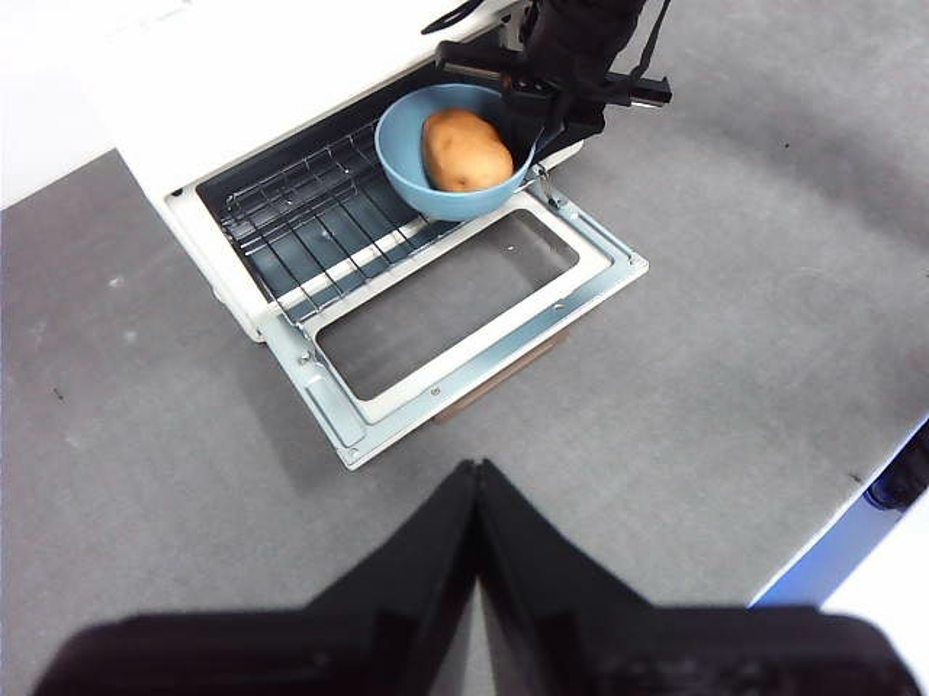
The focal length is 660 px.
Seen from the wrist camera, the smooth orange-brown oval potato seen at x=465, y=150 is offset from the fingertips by 0.9 cm left.
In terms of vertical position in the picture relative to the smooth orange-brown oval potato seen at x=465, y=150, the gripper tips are further down.
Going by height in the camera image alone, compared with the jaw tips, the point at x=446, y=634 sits lower.
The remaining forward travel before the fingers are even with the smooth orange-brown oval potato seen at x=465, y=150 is 43.3 cm.
